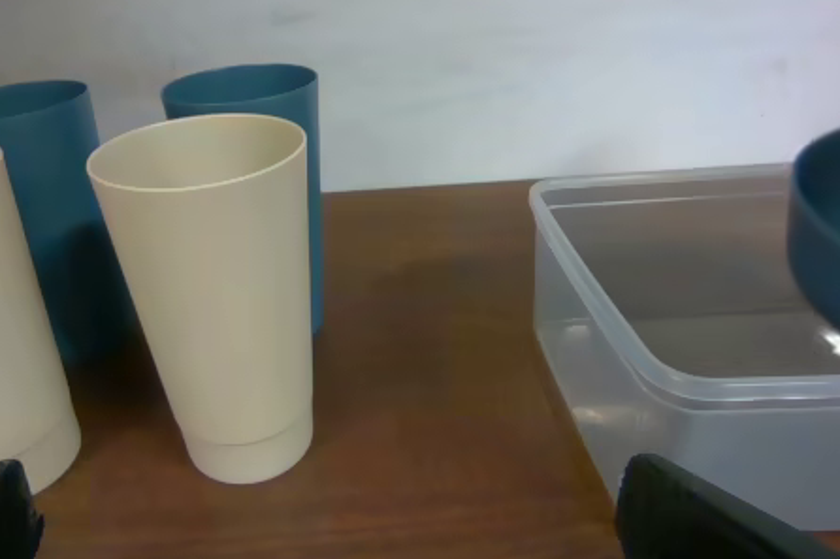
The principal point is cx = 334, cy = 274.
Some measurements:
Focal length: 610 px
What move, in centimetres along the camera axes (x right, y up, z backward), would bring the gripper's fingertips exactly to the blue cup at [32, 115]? -16.0, 11.8, -22.9
